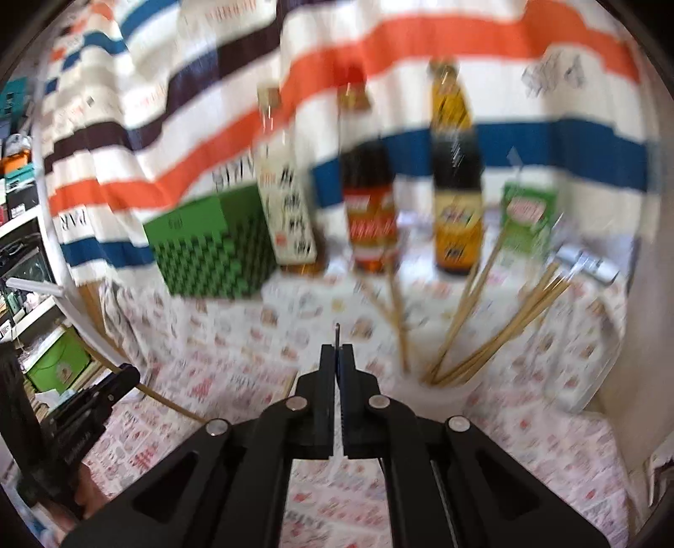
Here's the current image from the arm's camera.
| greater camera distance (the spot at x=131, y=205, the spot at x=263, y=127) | The spot at x=131, y=205 |
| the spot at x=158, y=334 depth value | 19.1 inches |
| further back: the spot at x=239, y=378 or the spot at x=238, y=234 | The spot at x=239, y=378 |
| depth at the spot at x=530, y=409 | 8.9 inches |
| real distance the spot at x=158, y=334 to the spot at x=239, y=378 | 10.9 inches |
